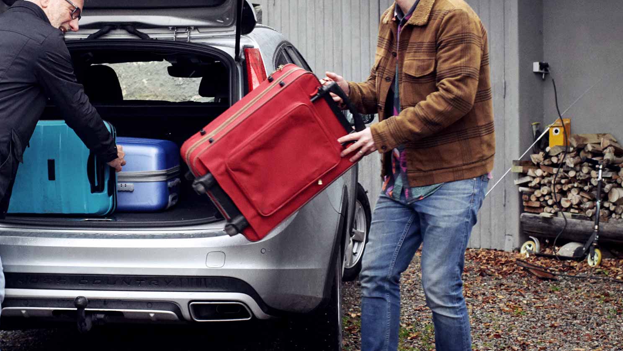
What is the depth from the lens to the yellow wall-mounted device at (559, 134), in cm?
807.0
